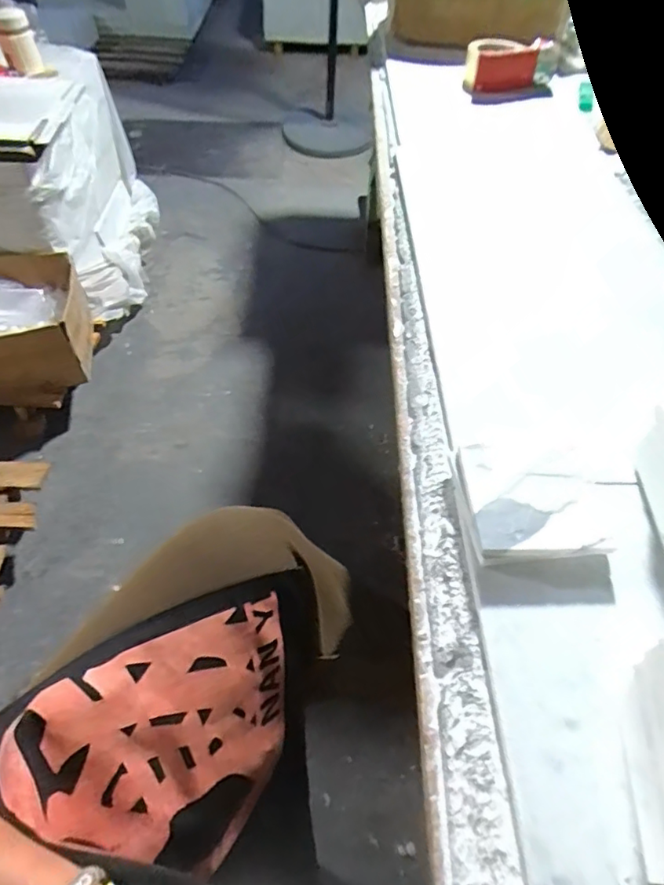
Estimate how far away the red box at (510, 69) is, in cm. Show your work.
Opposite edges: (465, 65), (557, 65)
Actual size ≈ 15.8 cm
Apparent size = 557 - 465 = 92 px
Focal length ≈ 560 px
Distance from the camera = focal length * actual size / apparent size = 560 * 15.8 / 92 = 96.2 cm
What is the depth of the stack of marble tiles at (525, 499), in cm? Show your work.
Opposite edges: (466, 505), (603, 506)
Actual size ≈ 10.8 cm
Apparent size = sqrt((603 - 466)^2 + (506 - 505)^2) = 137 px
Distance from the camera = focal length * actual size / apparent size = 560 * 10.8 / 137 = 44.1 cm
